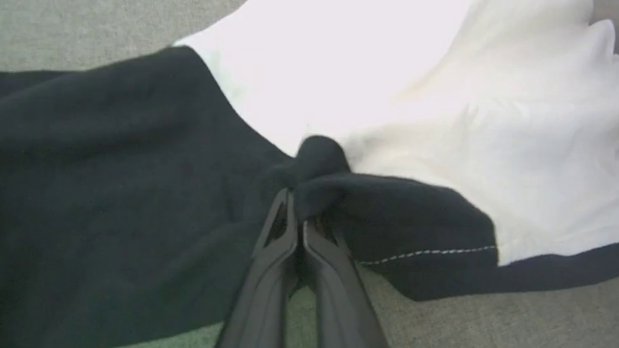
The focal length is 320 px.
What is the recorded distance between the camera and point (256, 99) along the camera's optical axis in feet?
0.49

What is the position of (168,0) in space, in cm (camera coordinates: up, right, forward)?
(10.9, -8.9, 19.5)

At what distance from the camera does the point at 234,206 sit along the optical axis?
13.0cm

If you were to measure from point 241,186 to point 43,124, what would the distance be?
80 millimetres

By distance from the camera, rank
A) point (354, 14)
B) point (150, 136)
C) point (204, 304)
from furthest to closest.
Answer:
point (354, 14) → point (150, 136) → point (204, 304)

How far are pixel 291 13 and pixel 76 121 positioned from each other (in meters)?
0.12

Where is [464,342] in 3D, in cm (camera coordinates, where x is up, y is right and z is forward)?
(-6.5, 6.0, 12.7)

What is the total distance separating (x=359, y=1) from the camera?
0.603 feet

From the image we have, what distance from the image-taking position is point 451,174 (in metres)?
0.15

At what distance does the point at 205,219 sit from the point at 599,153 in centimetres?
21.3

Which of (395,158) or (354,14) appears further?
(354,14)

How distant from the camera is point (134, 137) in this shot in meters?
0.13

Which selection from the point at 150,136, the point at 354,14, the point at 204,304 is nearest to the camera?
the point at 204,304

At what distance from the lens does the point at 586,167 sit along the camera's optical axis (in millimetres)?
170

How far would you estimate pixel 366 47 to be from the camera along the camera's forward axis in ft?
0.54

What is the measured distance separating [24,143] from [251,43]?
4.03 inches

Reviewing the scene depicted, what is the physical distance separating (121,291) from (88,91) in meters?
0.08

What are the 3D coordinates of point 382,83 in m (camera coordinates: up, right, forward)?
(0.044, 0.036, 0.155)

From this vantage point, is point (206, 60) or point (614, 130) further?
point (614, 130)

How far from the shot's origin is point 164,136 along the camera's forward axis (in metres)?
0.14

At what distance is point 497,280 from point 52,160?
7.34 inches

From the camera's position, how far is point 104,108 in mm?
131
